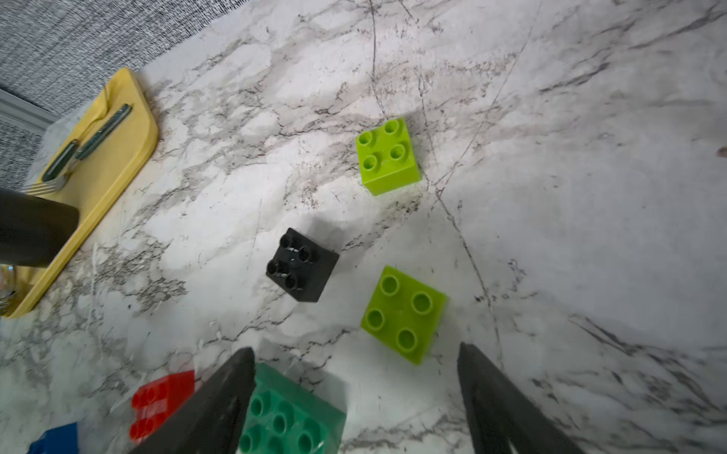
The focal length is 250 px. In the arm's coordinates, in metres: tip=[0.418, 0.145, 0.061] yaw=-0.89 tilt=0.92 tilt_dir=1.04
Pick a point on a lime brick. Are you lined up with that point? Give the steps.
Lime brick: at (405, 311)
Where the gripper would land if it went straight down: (392, 354)
Offset right in the image ≈ 0.014 m
Offset up in the image ≈ 0.019 m
Image right, in the arm's axes = (cos(yaw), sin(yaw)) = (cos(-0.89), sin(-0.89)) = (0.629, -0.777)
Image up, in the arm's axes = (-sin(yaw), cos(yaw)) = (0.777, 0.629)
Move = offset right × image right + offset up × image up = 0.014 × (0.629, -0.777) + 0.019 × (0.777, 0.629) = (0.024, 0.001) m
Target = tip + move = (0.418, 0.145) + (0.024, 0.001) = (0.442, 0.146) m
Distance to move = √(0.024² + 0.001²) = 0.024 m
Lined up (within 0.02 m)? 0.024 ≥ 0.02, so no
